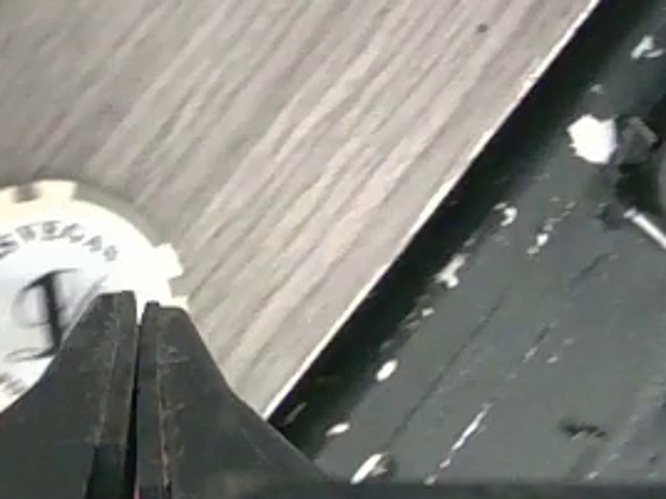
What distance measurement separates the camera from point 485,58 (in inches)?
6.80

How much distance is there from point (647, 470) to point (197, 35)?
10.4cm

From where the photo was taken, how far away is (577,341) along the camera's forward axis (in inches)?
7.34

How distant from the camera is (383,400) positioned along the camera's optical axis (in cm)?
17.8

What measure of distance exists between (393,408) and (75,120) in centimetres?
6.9

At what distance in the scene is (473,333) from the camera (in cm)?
18.1

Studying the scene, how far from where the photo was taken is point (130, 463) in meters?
0.091

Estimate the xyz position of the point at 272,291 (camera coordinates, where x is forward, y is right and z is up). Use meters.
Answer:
(0.169, -0.010, -0.006)

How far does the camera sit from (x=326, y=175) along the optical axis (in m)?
0.168

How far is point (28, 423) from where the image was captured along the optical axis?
0.312 ft

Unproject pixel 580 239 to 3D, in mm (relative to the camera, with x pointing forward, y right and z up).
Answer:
(183, 39, 2)

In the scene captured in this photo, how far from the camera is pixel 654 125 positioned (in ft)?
0.588

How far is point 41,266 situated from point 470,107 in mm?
71

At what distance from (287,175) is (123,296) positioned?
0.117ft

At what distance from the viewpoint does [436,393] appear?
0.181 meters

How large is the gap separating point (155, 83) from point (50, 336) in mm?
41

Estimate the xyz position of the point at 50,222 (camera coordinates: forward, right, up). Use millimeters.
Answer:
(154, -42, 4)
